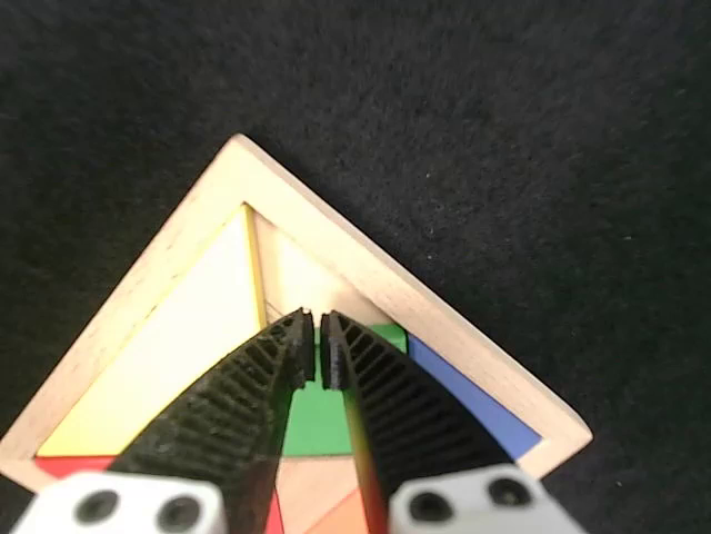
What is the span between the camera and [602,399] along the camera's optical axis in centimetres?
14.8

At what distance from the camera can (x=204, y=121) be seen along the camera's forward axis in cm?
12.1

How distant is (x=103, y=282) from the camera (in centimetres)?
13.4

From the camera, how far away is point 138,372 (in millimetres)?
142

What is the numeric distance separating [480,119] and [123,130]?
8.5 cm

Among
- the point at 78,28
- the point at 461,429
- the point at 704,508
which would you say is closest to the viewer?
the point at 461,429

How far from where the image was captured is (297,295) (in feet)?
0.445

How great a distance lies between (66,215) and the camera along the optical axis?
12.8 centimetres

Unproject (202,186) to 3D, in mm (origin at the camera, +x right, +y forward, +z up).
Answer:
(-36, 125, 18)

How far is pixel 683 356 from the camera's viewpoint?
0.143m

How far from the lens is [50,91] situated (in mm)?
118

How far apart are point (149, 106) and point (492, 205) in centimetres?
8.6

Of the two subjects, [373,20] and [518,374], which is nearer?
[373,20]

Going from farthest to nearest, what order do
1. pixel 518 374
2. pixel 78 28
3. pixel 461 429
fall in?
pixel 518 374
pixel 78 28
pixel 461 429

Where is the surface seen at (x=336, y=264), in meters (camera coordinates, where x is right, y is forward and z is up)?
(-0.003, 0.130, -0.001)

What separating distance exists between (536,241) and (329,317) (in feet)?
0.186

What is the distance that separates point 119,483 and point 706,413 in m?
0.159

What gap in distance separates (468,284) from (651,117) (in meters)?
0.058

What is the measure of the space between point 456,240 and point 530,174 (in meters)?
0.024

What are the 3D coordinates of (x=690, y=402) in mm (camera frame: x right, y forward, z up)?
(100, 148, -42)

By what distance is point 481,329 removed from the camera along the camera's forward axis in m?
0.140

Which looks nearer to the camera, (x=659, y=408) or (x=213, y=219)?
(x=213, y=219)
